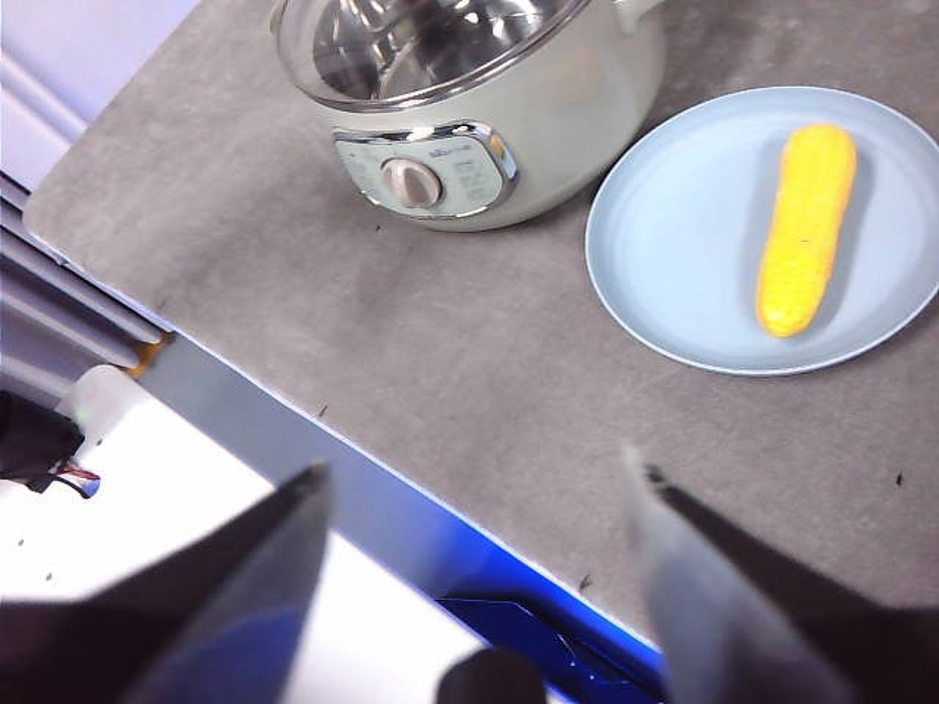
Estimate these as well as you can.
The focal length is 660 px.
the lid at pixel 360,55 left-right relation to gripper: left
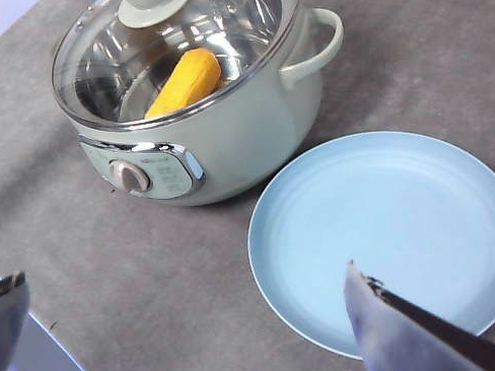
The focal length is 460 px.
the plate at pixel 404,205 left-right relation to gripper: right
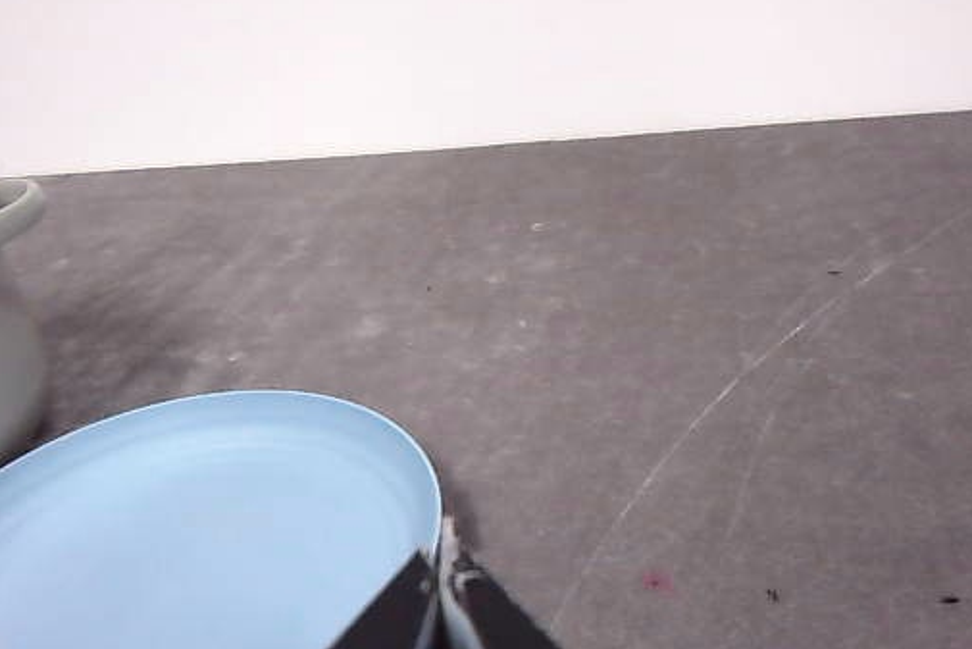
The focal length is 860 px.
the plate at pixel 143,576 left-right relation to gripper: left
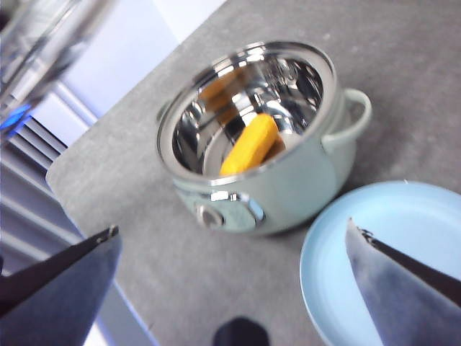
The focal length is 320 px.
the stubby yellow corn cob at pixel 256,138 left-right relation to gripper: right
